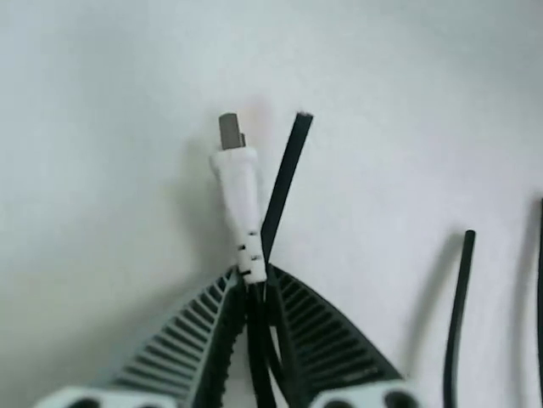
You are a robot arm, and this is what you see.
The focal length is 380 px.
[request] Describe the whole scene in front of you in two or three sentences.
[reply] Your two dark, ridged gripper fingers come together at the bottom of the view, around a cable with a white connector and a metal tip. A thin black cable or rod sticks up beside the connector, and more thin black pieces are off to the right. Everything is set against a plain, pale surface with soft shadows.
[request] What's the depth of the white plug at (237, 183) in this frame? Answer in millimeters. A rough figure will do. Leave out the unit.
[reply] 125
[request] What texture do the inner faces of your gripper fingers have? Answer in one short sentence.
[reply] They have a row of parallel ridges.
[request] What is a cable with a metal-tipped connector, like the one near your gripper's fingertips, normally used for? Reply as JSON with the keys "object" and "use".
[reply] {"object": "cable with a metal-tipped connector", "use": "plugging into a device to carry power or data"}
